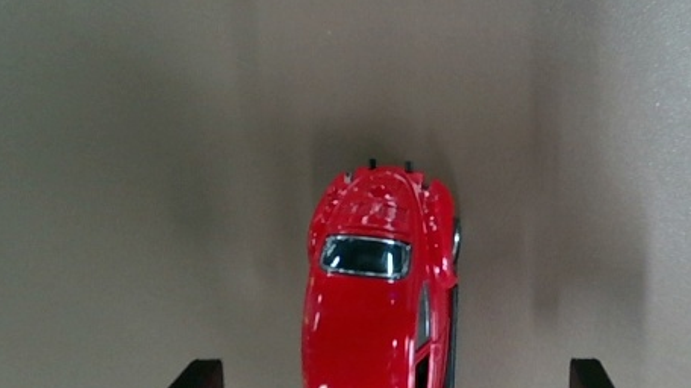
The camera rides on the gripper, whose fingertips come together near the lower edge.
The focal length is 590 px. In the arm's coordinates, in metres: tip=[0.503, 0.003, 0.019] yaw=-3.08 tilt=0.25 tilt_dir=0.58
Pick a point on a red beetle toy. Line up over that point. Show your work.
Red beetle toy: at (381, 326)
Where the gripper would land: (398, 371)
Offset right in the picture ≈ 0.001 m
Offset up in the picture ≈ 0.023 m
Picture right, in the arm's axes = (cos(yaw), sin(yaw)) = (cos(-3.08), sin(-3.08)) = (-0.998, -0.062)
Picture up, in the arm's axes = (-sin(yaw), cos(yaw)) = (0.062, -0.998)
Move = offset right × picture right + offset up × picture up = 0.001 × (-0.998, -0.062) + 0.023 × (0.062, -0.998) = (0.000, -0.023) m
Goal = tip + move = (0.503, 0.003) + (0.000, -0.023) = (0.503, -0.020) m
Length of the move = √(0.000² + (-0.023)²) = 0.023 m
Already lined up (within 0.02 m)? 0.023 ≥ 0.02, so no
